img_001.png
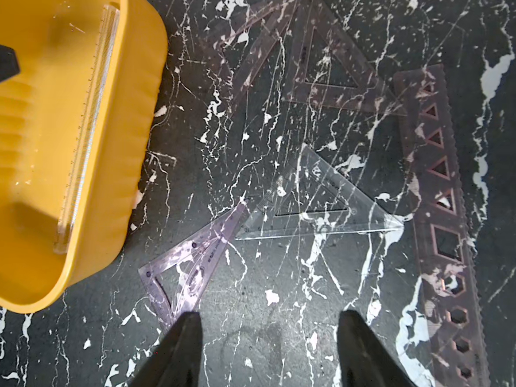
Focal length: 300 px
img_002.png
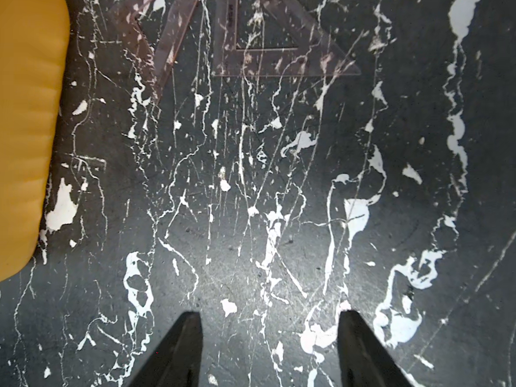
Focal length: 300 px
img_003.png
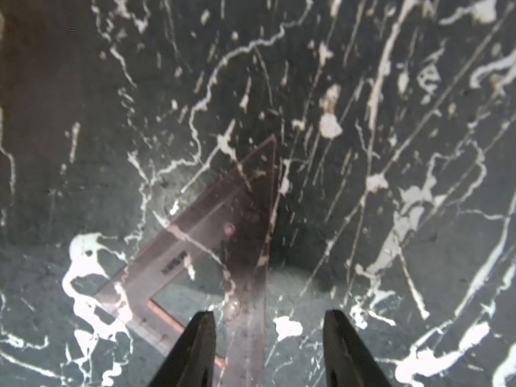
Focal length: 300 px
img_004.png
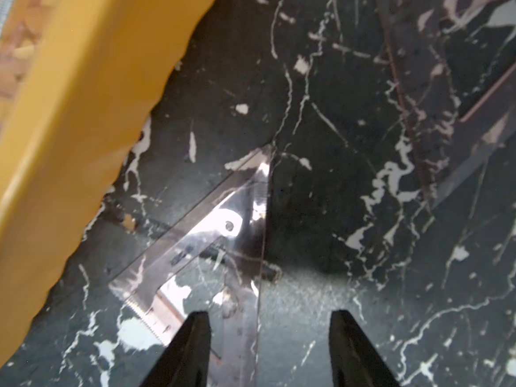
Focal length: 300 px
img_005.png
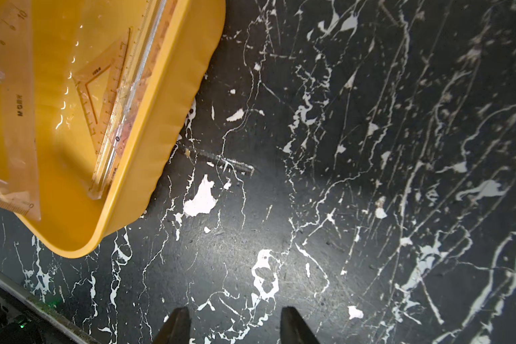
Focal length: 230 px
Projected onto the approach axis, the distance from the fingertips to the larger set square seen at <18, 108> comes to 152 mm.
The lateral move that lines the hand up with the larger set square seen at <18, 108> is 202 mm left.
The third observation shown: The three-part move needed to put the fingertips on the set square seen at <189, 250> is 29 mm left, 13 mm up and 17 mm forward.
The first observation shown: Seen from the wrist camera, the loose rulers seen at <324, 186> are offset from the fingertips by 38 mm right.
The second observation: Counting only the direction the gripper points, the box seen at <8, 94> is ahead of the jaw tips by 115 mm.
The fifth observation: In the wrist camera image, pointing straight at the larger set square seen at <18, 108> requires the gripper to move up.
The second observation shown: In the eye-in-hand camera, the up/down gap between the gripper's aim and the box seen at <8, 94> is 38 mm up.
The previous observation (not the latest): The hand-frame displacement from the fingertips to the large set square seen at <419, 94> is 49 mm right, 61 mm up and 36 mm forward.
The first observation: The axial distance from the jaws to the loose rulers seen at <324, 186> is 125 mm.
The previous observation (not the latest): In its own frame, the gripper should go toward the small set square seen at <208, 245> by 26 mm left and 6 mm up.
